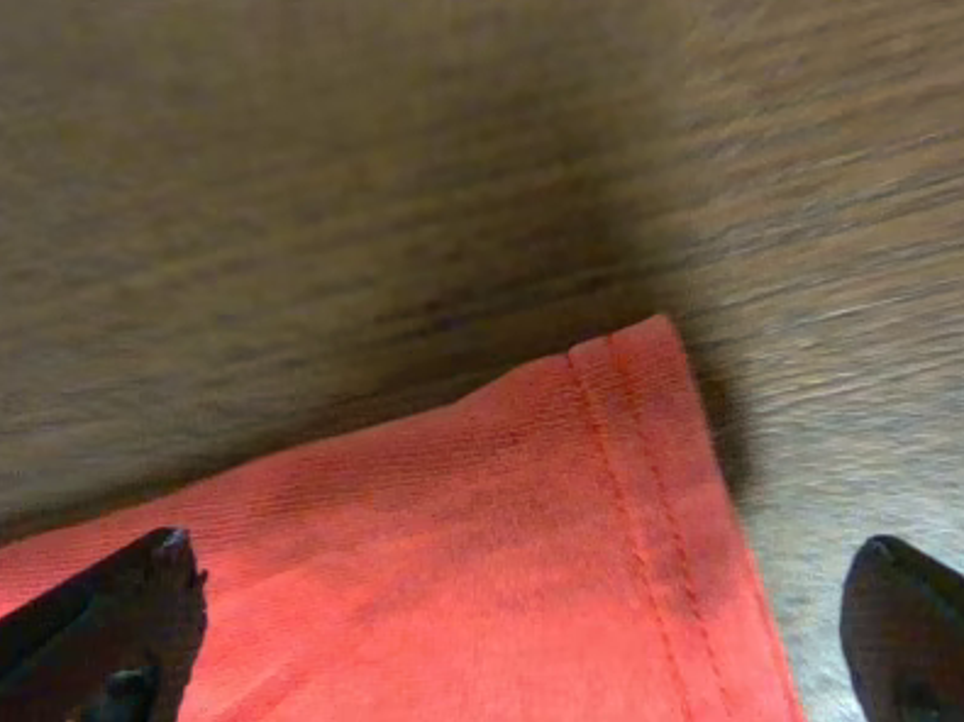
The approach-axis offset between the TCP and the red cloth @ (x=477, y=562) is 0.017 m.
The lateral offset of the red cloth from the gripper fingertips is 0.007 m left.
